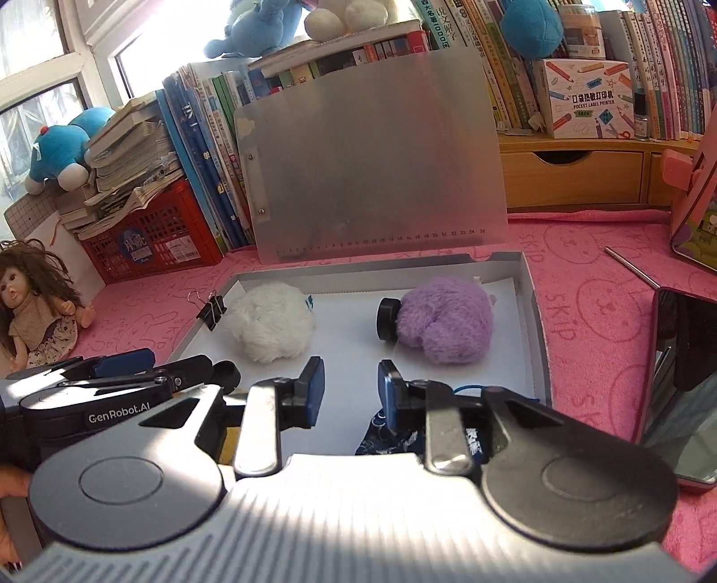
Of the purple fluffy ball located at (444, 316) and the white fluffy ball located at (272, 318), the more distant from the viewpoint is the white fluffy ball.
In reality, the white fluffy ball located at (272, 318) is three inches wide.
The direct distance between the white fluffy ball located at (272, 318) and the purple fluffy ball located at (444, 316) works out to five inches.
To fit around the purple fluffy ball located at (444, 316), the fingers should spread three inches.
